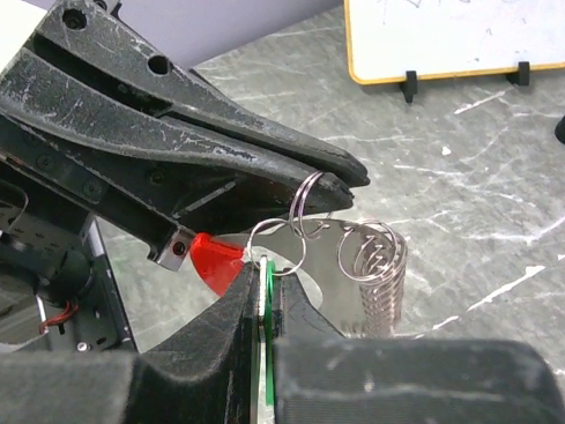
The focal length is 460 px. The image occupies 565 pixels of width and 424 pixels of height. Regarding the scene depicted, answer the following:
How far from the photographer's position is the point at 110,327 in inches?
19.45

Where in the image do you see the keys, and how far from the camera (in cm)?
(299, 206), 14.3 cm

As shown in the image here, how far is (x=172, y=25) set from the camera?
65.9cm

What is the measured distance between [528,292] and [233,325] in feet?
1.537

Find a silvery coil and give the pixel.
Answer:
(373,269)

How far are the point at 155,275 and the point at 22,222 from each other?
10.54 inches

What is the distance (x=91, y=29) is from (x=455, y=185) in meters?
0.476

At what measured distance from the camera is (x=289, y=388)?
0.035 m

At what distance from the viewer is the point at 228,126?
0.490 ft

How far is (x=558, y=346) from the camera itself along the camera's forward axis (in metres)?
0.441

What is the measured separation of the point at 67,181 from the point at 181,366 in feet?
0.408

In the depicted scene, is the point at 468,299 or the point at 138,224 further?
the point at 468,299

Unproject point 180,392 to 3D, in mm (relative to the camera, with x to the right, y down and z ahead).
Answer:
(-10, 18, 46)

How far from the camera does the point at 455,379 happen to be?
0.035m

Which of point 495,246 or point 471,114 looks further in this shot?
point 471,114

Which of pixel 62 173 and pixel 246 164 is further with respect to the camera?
pixel 62 173

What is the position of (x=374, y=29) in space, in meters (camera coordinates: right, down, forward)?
(0.123, -0.242, 0.602)

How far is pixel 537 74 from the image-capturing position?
618mm

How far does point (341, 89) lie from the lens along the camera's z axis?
2.109 ft

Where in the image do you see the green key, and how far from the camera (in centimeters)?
[269,292], 12.7 centimeters
